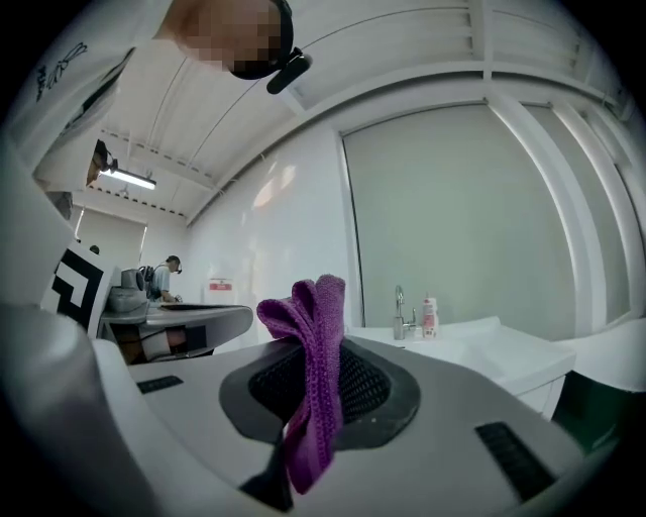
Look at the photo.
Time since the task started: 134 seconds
- What depth does the camera see the tap near [401, 311] at? Give it in millimeters. Just the number.
= 652
- Checking: how far is the tap near [401, 311] from the small bottle near [431, 315]? Give it in millimeters. Just the number.
= 142
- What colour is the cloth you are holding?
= The cloth is purple.
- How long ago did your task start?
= 134 seconds ago
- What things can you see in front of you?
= I can see a cloth held in a gripper, a sink with a tap, a bottle, a ceiling light, some tables and a few people.
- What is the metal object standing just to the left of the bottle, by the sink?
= A tap
- What depth does the camera see the surface at [323, 159] at? Give it in millimeters. Just the number.
= 1172
- Report the depth value at the small bottle near [431, 315]. Give it in millimeters. Just the number.
= 588
